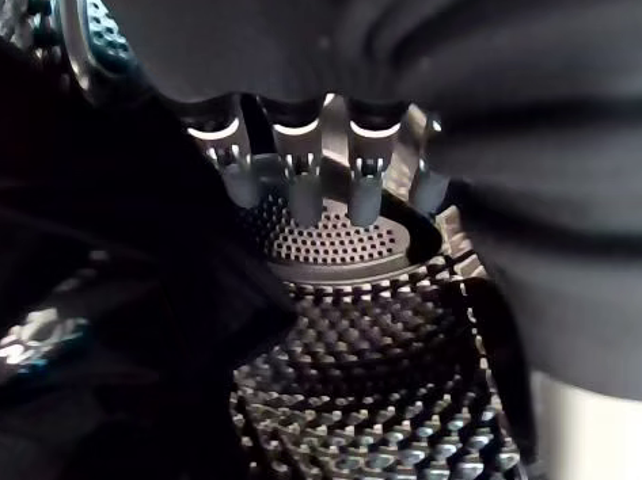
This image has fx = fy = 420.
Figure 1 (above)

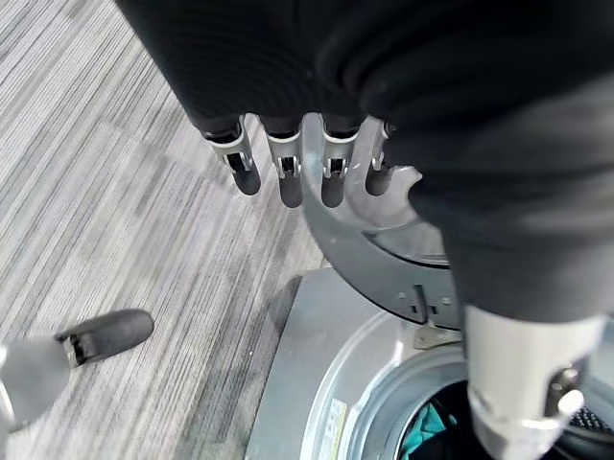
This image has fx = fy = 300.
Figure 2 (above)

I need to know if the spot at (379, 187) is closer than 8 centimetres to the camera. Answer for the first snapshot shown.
no
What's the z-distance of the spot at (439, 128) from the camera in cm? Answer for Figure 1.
It's 7.5 centimetres away.
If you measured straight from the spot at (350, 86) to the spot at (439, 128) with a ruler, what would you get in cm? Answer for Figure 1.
Around 1.8 centimetres, point to point.
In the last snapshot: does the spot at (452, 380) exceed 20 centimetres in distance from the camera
yes
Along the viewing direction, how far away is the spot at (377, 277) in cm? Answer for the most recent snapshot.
That's 37.1 centimetres.
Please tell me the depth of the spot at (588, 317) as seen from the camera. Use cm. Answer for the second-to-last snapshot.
6.4 centimetres.
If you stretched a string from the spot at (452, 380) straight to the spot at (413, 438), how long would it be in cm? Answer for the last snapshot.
About 8.8 centimetres apart.
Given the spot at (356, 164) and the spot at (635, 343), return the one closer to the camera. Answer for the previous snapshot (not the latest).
The spot at (635, 343), I think.
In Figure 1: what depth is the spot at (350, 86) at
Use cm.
Around 8.1 centimetres.
